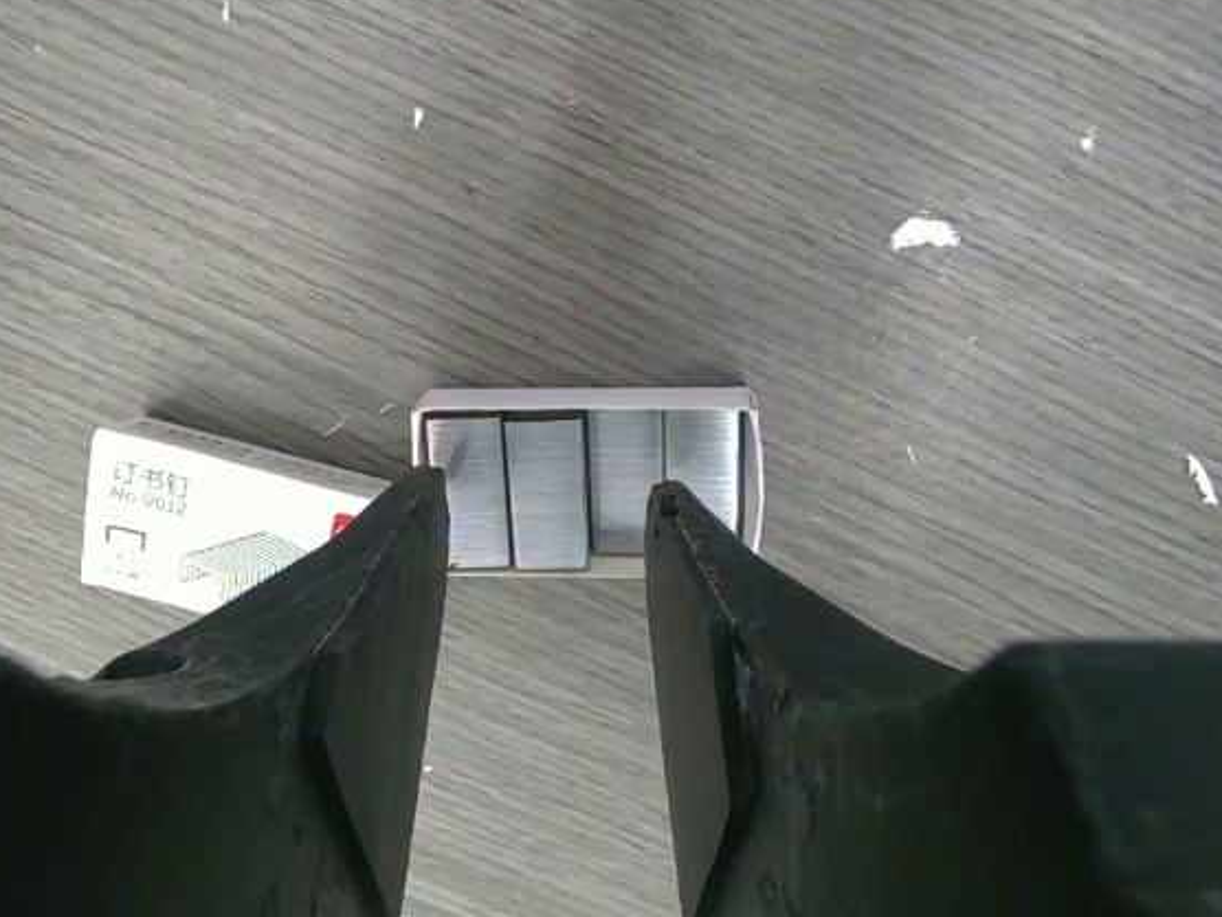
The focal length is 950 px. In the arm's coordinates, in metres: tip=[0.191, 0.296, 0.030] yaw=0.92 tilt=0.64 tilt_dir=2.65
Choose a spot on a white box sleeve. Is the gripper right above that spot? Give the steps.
White box sleeve: at (207, 522)
Going straight down, the gripper lands at: (550, 476)
Offset right in the picture ≈ -0.058 m
Offset up in the picture ≈ -0.008 m
Picture right, in the arm's axes = (cos(yaw), sin(yaw)) = (cos(0.92), sin(0.92)) = (0.606, 0.796)
Picture up, in the arm's axes = (-sin(yaw), cos(yaw)) = (-0.796, 0.606)
Move = offset right × picture right + offset up × picture up = -0.058 × (0.606, 0.796) + (-0.008) × (-0.796, 0.606) = (-0.029, -0.051) m
Goal = tip + move = (0.191, 0.296) + (-0.029, -0.051) = (0.162, 0.245) m
Distance to move = √((-0.029)² + (-0.051)²) = 0.059 m
Lined up (within 0.02 m)? 0.059 ≥ 0.02, so no
